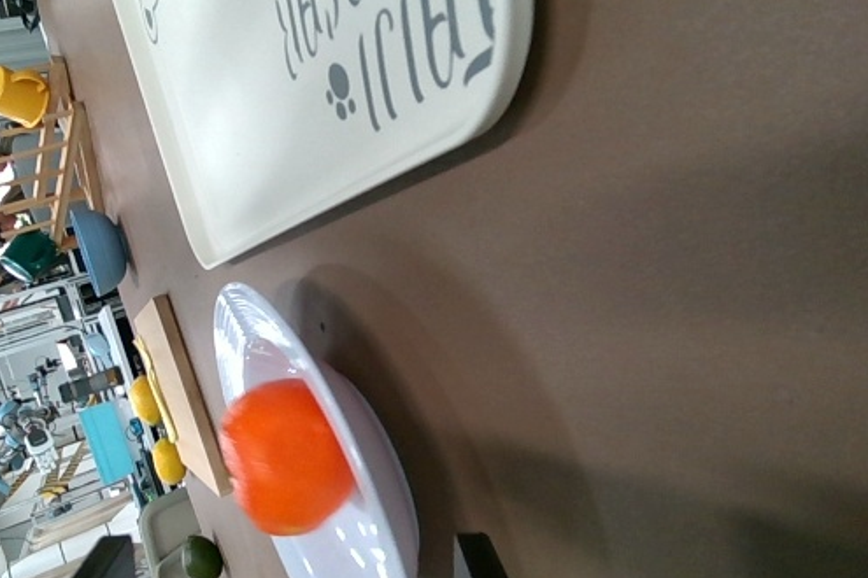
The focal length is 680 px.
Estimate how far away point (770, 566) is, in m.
0.135
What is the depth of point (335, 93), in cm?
23.7
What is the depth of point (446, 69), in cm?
17.6
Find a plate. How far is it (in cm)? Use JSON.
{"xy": [353, 568], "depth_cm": 36.2}
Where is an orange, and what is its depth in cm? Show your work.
Pixel: (283, 452)
Endpoints: (247, 391), (315, 526)
Size in pixels = √((315 - 247)² + (526 - 391)²) = 151 px
Actual size ≈ 7.0 cm
Distance = focal length · actual size / size in pixels = 680 · 7.0 / 151 = 31.5 cm
